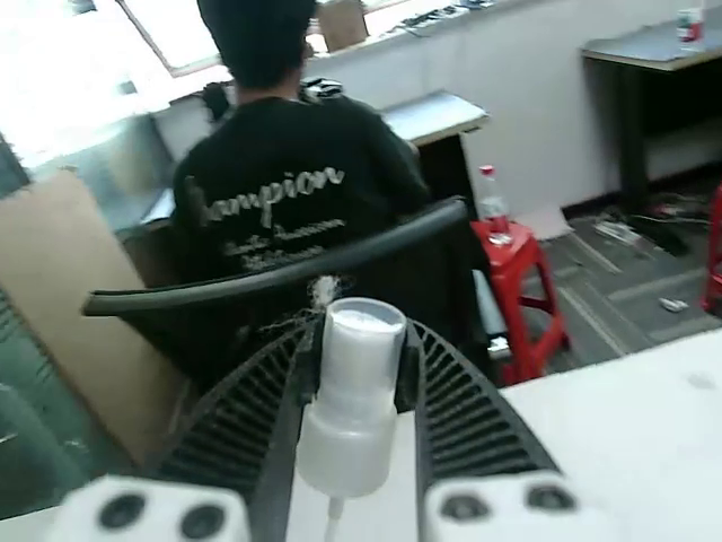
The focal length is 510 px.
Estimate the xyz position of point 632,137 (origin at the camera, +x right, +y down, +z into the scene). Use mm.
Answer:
(1144, -584, 2225)

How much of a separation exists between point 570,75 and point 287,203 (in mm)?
1895

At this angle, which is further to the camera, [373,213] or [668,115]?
[668,115]

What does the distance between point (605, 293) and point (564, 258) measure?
1.058 ft

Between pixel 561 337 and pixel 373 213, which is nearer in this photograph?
pixel 373 213

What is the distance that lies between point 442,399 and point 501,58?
2.313 m

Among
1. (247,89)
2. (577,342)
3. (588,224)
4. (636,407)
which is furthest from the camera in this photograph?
(588,224)

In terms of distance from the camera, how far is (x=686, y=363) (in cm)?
57.0

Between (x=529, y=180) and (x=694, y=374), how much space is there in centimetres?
195.1

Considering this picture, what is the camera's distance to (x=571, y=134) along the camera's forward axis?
7.597 feet

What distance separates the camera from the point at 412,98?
2145mm

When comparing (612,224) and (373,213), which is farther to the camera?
(612,224)

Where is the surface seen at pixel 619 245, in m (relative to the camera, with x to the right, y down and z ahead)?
(1.059, -0.109, 2.161)

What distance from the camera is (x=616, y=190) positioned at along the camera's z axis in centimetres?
243.6

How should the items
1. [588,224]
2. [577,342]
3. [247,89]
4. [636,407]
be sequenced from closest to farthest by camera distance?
[636,407] → [247,89] → [577,342] → [588,224]

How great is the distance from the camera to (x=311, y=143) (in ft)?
2.464

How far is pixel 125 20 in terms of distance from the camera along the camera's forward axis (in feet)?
6.811

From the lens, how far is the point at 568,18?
6.896ft

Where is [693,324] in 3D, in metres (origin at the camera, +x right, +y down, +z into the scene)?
(1.043, 0.171, 1.646)

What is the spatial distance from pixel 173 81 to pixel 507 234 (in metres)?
1.565

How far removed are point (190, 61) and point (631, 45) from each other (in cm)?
176.5

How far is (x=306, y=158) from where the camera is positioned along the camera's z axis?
2.471ft

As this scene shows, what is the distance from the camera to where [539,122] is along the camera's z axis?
7.481 ft
